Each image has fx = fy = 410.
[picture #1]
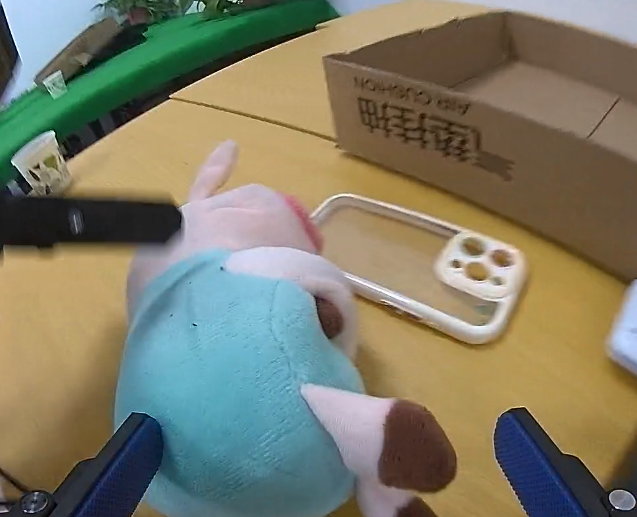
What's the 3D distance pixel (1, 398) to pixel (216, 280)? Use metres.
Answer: 0.271 meters
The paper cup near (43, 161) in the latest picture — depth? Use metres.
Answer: 0.414 meters
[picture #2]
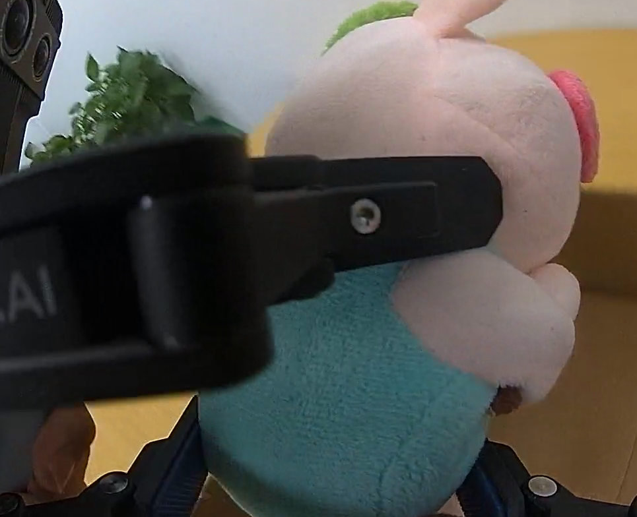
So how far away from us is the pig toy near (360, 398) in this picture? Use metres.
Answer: 0.080 meters
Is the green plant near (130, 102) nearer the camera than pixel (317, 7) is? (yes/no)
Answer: No
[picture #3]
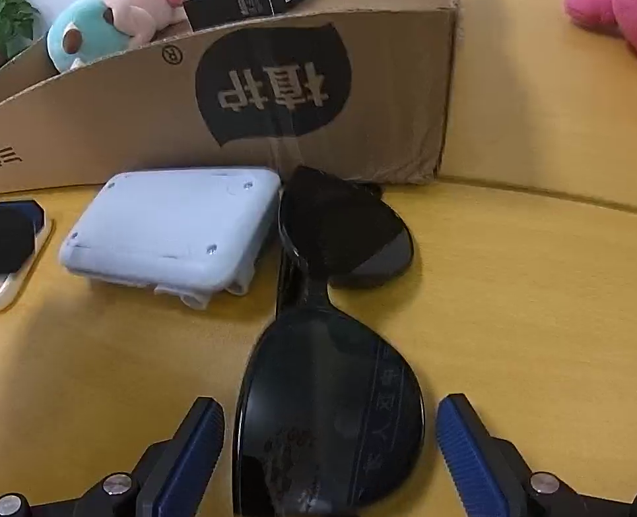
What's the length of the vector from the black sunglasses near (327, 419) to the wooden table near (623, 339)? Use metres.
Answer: 0.115 meters
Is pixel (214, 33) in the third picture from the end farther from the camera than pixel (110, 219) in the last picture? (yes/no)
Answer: Yes
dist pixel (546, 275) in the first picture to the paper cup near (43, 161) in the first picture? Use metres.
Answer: 0.540 meters
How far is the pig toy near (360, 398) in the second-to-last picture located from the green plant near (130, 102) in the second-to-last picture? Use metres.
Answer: 1.041 meters
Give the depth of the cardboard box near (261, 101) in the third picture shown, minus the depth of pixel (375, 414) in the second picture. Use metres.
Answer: 0.078 meters
